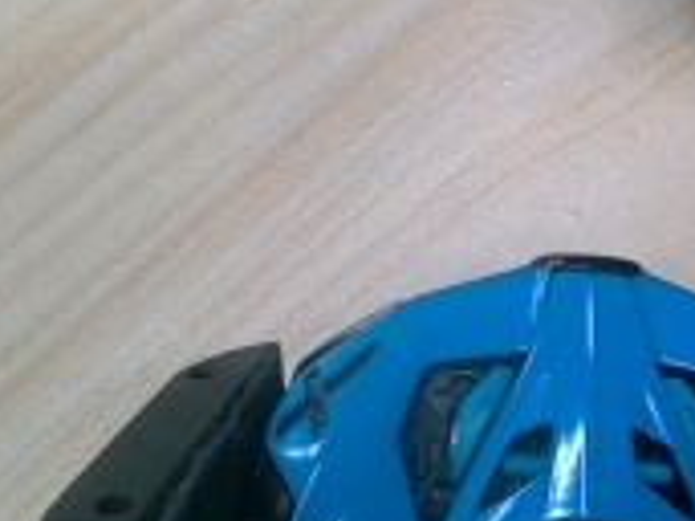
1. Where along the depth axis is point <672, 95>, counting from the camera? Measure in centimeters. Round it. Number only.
12
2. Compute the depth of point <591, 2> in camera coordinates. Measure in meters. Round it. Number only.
0.13
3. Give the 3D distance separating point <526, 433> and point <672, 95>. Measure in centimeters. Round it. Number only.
7
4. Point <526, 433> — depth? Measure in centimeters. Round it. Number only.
7
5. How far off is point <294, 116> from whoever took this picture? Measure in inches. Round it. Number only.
5
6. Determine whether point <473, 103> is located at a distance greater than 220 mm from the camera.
Nope.
